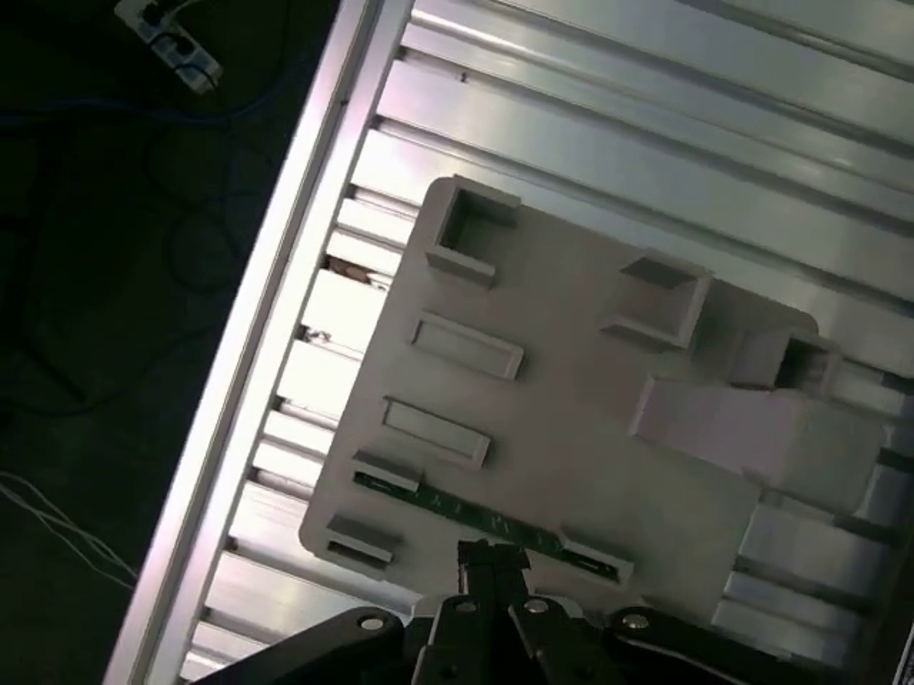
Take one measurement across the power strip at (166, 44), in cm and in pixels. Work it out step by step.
Actual size ~ 7.1 cm
Endpoints: (157, 54), (182, 29)
Size in the image = sqrt((182 - 157)**2 + (54 - 29)**2) = 35 px
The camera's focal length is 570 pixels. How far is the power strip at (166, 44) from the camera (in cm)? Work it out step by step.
Depth = focal length * actual size / size in the image = 570 * 7.1 / 35 = 115.6 cm
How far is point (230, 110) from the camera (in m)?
1.127
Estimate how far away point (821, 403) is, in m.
0.156
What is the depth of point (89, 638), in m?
1.143
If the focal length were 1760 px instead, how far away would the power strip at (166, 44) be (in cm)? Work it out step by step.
Depth = focal length * actual size / size in the image = 1760 * 7.1 / 35 = 357.0 cm
